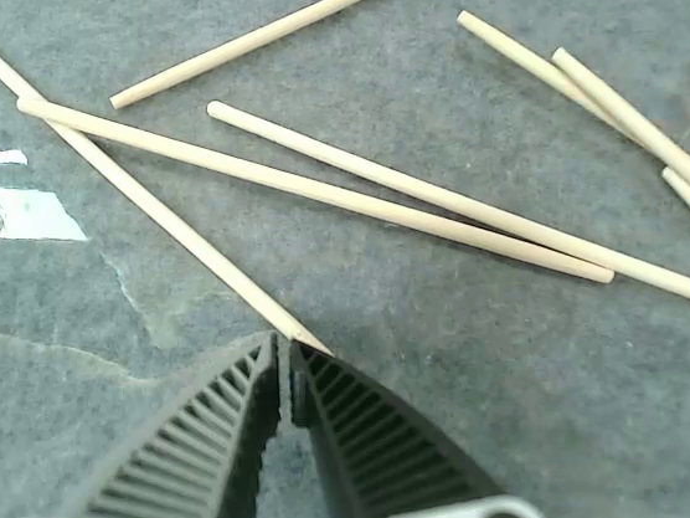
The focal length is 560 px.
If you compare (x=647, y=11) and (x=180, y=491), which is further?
(x=647, y=11)

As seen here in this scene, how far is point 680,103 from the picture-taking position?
199 millimetres

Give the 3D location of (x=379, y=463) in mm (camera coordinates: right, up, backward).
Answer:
(5, -32, -89)

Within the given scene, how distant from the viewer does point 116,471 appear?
0.085m

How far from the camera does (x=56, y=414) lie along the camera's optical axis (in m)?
0.152

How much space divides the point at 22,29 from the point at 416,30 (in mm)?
143

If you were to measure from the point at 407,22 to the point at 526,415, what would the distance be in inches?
5.56

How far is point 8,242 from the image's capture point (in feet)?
0.555

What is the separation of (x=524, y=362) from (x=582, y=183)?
0.210ft

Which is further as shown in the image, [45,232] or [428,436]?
[45,232]

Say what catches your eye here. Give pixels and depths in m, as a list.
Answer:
- long chopstick [129,184]: 0.176 m

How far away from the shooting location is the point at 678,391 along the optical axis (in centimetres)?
16.3

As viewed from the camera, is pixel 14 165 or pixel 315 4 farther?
pixel 315 4

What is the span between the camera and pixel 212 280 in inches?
6.59

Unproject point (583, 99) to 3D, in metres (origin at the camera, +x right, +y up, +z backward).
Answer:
(0.082, 0.055, -0.197)

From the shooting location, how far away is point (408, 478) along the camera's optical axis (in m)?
0.085

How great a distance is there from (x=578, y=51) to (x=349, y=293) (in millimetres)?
124

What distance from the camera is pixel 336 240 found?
175mm
